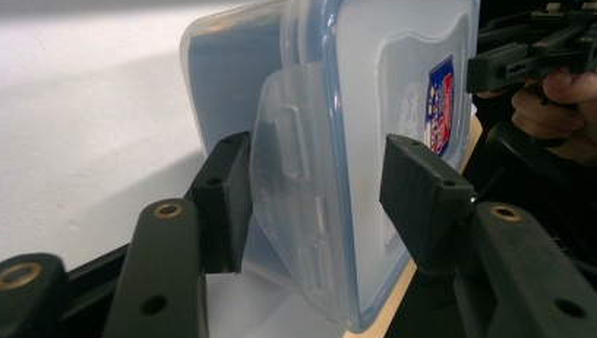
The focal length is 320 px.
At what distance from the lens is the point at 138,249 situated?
0.209ft

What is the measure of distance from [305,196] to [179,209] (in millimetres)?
48

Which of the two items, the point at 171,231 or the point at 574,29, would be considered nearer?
the point at 171,231

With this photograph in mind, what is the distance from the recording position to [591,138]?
0.239m

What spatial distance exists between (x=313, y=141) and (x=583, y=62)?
19.7 cm

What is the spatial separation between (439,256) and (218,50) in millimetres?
108

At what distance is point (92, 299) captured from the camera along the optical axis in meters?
0.065

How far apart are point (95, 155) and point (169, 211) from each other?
0.296ft

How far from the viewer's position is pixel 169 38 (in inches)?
8.01

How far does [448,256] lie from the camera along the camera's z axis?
0.084 metres

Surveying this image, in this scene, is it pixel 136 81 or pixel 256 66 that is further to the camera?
pixel 136 81

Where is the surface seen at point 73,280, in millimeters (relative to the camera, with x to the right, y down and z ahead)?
(-47, 23, 65)

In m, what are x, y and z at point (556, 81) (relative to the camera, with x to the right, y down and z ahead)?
(0.169, -0.058, 0.207)

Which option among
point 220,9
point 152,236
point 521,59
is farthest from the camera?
point 220,9

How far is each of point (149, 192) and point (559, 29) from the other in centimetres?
27.8

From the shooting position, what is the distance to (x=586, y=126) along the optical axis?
23.6 centimetres

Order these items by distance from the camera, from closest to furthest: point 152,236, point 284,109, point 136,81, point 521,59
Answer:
point 152,236 < point 284,109 < point 136,81 < point 521,59

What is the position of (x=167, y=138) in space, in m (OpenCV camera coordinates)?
(-0.070, -0.016, 0.168)

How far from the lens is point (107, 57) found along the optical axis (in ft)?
0.564

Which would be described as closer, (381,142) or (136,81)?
(381,142)

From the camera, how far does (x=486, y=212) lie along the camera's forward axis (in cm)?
7.3

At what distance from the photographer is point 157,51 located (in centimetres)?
19.3

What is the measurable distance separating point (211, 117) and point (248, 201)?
0.209 ft
